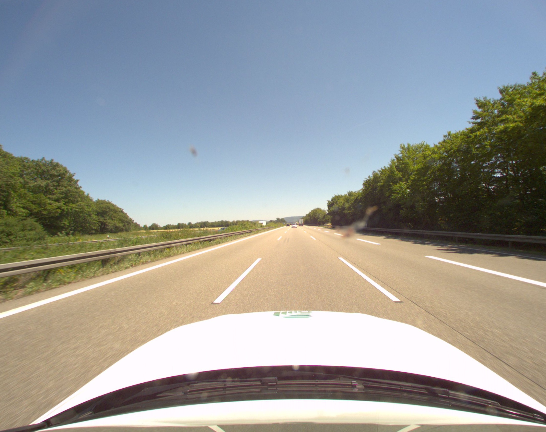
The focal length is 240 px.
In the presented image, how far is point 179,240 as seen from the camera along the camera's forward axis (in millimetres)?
15113

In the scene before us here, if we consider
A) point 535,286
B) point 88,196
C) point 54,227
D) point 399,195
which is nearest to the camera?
point 535,286

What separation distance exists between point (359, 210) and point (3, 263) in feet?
148

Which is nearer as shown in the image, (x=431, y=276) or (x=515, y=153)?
(x=431, y=276)

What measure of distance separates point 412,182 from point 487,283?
63.2ft

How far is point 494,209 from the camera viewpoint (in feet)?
48.2

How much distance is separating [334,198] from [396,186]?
46587 mm

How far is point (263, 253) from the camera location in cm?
1249

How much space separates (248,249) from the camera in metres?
14.8

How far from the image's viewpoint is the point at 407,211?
24.5 meters

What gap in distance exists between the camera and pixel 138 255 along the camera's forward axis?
10.9m

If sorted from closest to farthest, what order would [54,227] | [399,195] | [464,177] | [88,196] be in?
1. [464,177]
2. [399,195]
3. [54,227]
4. [88,196]

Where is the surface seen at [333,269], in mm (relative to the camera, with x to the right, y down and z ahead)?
(2017, 1722, 7591)

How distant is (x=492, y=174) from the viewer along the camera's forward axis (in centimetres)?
1636

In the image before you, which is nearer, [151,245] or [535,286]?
[535,286]

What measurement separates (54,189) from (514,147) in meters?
75.1

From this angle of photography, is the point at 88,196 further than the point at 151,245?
Yes

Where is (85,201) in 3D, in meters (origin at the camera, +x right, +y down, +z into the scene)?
(-47.71, -3.56, 64.76)

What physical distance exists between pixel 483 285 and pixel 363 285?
9.20ft

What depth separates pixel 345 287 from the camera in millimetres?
5390

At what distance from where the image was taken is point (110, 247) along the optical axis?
395 inches

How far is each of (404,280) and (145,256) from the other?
33.7 ft

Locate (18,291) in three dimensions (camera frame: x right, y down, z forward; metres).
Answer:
(-5.86, 1.74, 5.93)
